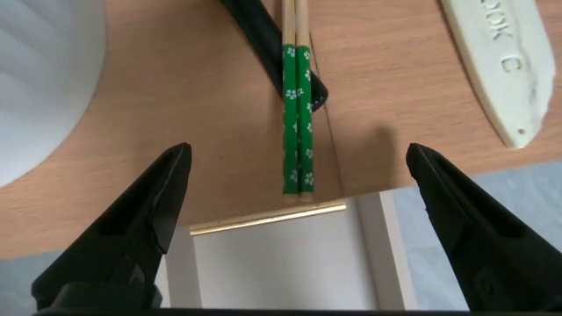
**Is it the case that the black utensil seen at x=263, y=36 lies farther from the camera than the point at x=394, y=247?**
No.

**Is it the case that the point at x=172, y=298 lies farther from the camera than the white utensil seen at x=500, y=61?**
Yes.

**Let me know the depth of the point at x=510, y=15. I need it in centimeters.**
Seen from the camera, the point at x=510, y=15 lies at a depth of 12.8 cm.

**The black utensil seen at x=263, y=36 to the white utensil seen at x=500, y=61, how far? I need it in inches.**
A straight line from the black utensil seen at x=263, y=36 to the white utensil seen at x=500, y=61 would be 4.2 in long.

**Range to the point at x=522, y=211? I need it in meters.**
The point at x=522, y=211 lies at roughly 0.842 m from the camera.

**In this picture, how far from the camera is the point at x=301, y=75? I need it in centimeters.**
The point at x=301, y=75 has a depth from the camera of 13.3 cm.

